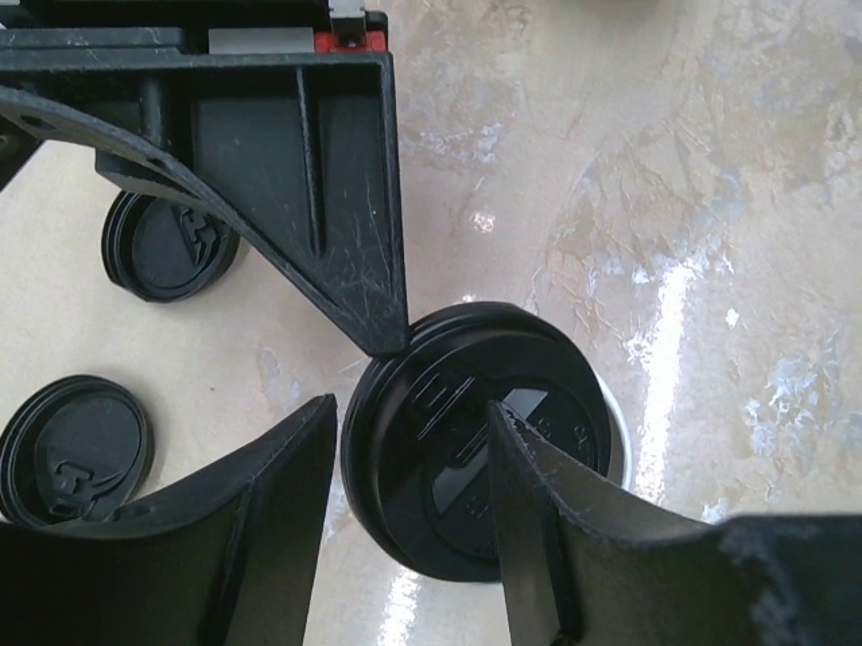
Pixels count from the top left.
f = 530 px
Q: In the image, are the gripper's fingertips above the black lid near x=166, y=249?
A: No.
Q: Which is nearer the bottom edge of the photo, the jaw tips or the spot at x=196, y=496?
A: The spot at x=196, y=496 is closer to the bottom edge than the jaw tips.
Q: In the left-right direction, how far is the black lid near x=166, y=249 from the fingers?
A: 6.6 in left to line up with the black lid near x=166, y=249.
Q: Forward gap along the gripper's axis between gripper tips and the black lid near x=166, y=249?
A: Close to 7.2 in.
